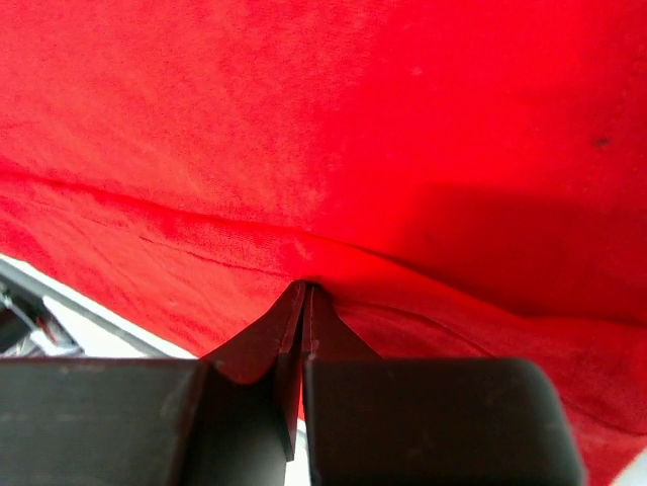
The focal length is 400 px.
Measure the straight-line distance from the spot at (x=12, y=353) to the spot at (x=205, y=132).
[a] 4.8 inches
[b] 10.2 inches
[c] 21.9 inches
Answer: c
Which is the far one, the spot at (x=324, y=103) or the spot at (x=12, y=353)?
[a] the spot at (x=12, y=353)
[b] the spot at (x=324, y=103)
Answer: a
Could you estimate how far the spot at (x=483, y=199) is from the camera?
[a] 3.6 inches
[b] 7.2 inches
[c] 28.9 inches
[d] 14.4 inches
Answer: a
Estimate how far from the lens the spot at (x=279, y=448) is.
[a] 2.6 inches
[b] 1.3 inches
Answer: a
Work out how far the spot at (x=615, y=236) is from the camera's viewpoint.
[a] 1.5 inches
[b] 3.1 inches
Answer: b
In this picture, how far from the camera is the spot at (x=205, y=132)?
[a] 10.5 inches
[b] 2.3 inches
[c] 1.1 inches
[d] 5.0 inches
Answer: d
how far apart the spot at (x=483, y=199) and the spot at (x=279, y=448)
[a] 0.6 inches
[b] 2.7 inches
[c] 0.3 inches
[d] 1.3 inches
Answer: b
